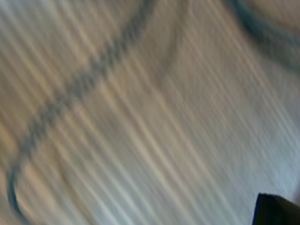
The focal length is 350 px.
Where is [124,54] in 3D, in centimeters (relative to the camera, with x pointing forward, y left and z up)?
(17.5, 1.3, 3.0)

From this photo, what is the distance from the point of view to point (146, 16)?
166 millimetres

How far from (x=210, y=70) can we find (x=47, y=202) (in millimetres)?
134

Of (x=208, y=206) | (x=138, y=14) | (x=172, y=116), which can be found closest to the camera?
(x=138, y=14)

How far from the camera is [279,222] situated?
0.094m

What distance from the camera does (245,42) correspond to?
0.545 ft

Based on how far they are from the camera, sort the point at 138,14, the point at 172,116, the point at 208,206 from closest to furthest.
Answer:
the point at 138,14
the point at 172,116
the point at 208,206

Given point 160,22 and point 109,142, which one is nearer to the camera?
point 160,22

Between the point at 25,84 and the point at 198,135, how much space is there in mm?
99

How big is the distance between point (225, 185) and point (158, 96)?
62mm

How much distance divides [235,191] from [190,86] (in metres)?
0.065

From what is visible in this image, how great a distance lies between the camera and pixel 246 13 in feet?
0.527

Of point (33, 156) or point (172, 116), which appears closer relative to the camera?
point (172, 116)

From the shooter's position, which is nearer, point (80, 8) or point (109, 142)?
point (80, 8)

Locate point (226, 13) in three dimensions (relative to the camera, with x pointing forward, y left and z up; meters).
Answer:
(0.161, -0.034, 0.045)

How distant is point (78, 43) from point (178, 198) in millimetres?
104

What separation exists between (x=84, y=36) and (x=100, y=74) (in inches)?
0.85

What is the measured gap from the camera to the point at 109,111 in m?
0.190

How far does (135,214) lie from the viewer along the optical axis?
0.217 meters

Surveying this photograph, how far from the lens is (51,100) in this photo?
0.191m

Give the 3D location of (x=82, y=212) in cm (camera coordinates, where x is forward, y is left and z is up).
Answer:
(22.2, 4.3, -6.3)

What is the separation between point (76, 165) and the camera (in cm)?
20.8

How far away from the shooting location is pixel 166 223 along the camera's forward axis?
0.708 feet
